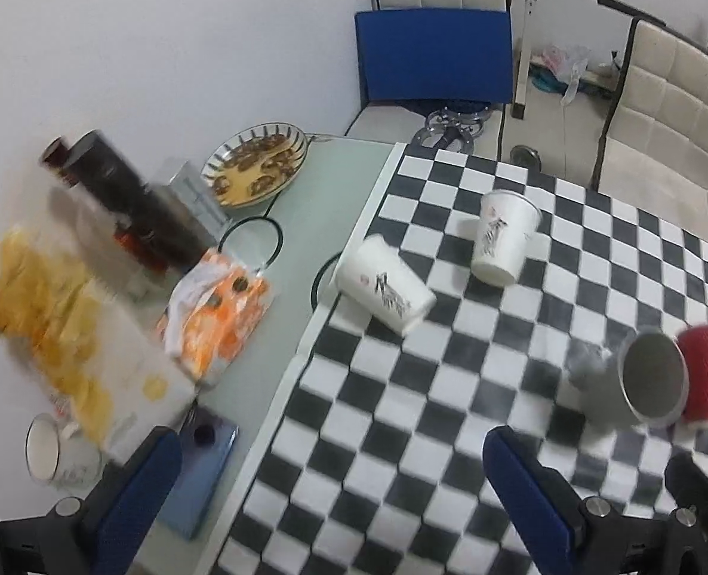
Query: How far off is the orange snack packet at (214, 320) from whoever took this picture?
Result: ~0.383 m
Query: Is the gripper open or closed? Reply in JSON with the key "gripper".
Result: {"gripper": "open"}
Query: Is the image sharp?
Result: No, the image is rather soft, with visible blur on the objects at the left.
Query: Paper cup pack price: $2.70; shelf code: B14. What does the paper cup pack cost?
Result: The paper cup pack costs $2.70.
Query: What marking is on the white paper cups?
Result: dark, brush-like writing
